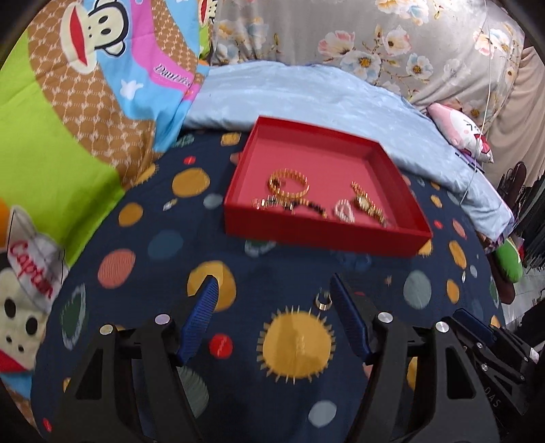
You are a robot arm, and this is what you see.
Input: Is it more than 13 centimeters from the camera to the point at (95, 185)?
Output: Yes
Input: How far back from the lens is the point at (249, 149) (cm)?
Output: About 29.1 centimeters.
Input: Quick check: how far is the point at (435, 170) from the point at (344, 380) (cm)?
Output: They're about 49.2 centimeters apart.
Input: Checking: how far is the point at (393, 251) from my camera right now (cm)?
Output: That's 22.1 centimeters.
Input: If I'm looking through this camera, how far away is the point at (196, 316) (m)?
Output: Its depth is about 0.081 meters.
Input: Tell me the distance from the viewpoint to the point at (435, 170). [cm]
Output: Approximately 38.7 centimeters.
